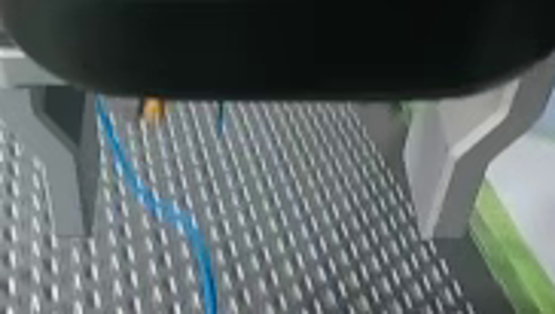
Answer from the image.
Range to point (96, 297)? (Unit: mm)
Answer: 432 mm
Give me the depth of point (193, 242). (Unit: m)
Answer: 0.496 m
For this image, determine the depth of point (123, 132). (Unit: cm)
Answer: 57.8 cm
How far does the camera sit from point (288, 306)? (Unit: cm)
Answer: 47.8 cm
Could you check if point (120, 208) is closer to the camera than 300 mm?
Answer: no
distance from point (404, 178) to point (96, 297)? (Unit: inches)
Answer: 11.5 in
